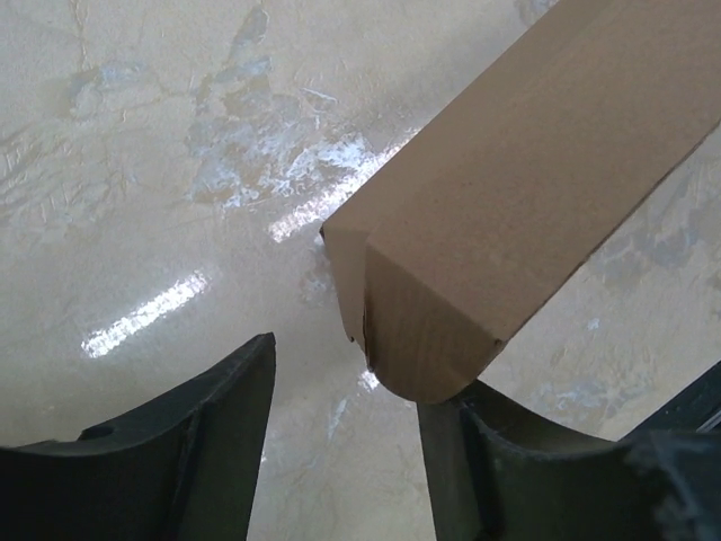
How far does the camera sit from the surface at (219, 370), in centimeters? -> 11.0
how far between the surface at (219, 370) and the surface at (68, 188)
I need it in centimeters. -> 19.0
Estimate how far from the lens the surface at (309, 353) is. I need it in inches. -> 9.8
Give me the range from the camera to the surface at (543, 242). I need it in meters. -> 0.086
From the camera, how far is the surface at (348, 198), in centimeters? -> 23.9
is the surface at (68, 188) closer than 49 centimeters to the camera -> yes
